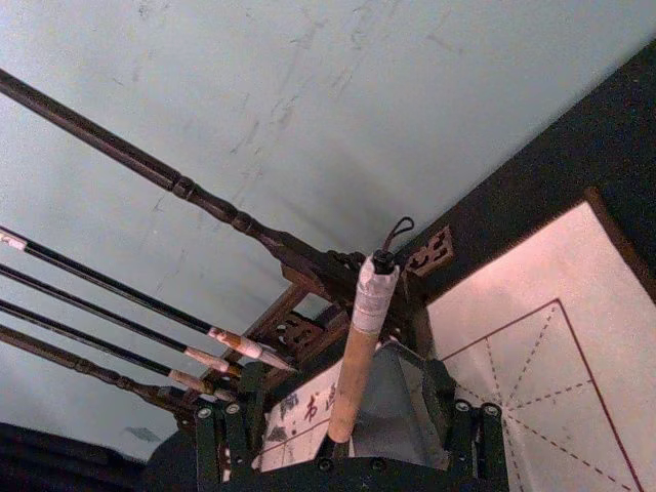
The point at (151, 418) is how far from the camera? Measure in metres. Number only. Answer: 0.770
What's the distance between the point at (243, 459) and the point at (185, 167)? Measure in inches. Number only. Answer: 11.9
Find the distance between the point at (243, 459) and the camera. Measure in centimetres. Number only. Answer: 11.8
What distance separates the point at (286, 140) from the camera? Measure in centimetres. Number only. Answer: 34.2
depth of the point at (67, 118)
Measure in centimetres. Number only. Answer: 21.6
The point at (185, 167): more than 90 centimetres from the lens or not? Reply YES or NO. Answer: NO
